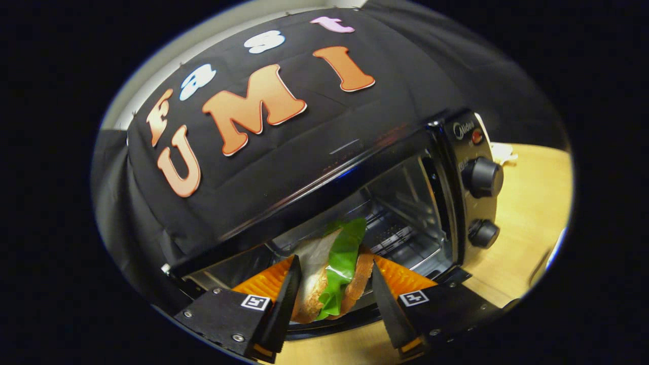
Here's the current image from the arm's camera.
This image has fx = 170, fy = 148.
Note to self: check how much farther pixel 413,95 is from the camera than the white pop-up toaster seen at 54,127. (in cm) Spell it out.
not found

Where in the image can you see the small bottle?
small bottle not found

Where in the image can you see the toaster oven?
355,168

